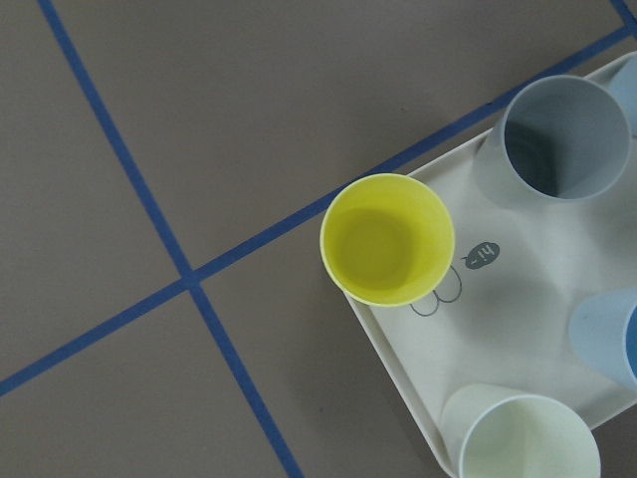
(1) distance from camera to the spot at pixel column 433, row 394?
[a] 33.5 centimeters
[b] 57.8 centimeters
[c] 19.4 centimeters
Solution: [a]
(2) Could you estimate how far the spot at pixel column 342, row 180 is from the camera?
[a] 35.5 centimeters
[b] 12.9 centimeters
[c] 21.4 centimeters
Solution: [a]
(3) distance camera the spot at pixel column 315, row 382
[a] 33.8 centimeters
[b] 22.5 centimeters
[c] 50.9 centimeters
Solution: [a]
(4) What's the z-distance of the spot at pixel column 153, row 457 from the camera?
[a] 10.8 centimeters
[b] 19.0 centimeters
[c] 33.4 centimeters
Solution: [c]
(5) Is the spot at pixel column 572, row 136 more distant from the camera than 10 centimeters?
[a] No
[b] Yes
Solution: [b]
(6) Q: distance between the spot at pixel column 315, row 382 and the spot at pixel column 433, row 394?
[a] 5.8 centimeters
[b] 12.8 centimeters
[c] 8.6 centimeters
[d] 18.9 centimeters
Solution: [c]
